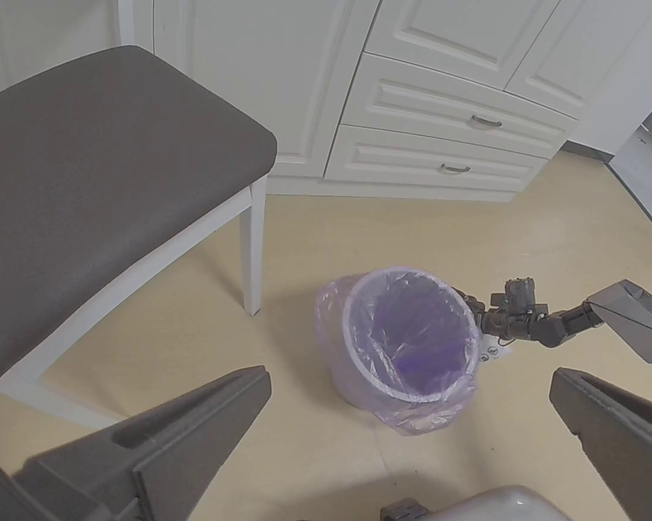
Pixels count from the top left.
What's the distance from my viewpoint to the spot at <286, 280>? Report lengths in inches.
It's roughly 29.5 inches from the lens.

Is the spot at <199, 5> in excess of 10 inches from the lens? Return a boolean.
true

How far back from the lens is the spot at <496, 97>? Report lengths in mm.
Roughly 653 millimeters from the viewpoint.

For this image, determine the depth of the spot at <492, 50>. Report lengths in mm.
I'd estimate 541 millimeters.

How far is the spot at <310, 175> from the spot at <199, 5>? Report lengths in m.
Around 0.487 meters.

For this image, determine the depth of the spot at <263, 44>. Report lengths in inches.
20.1 inches, roughly.

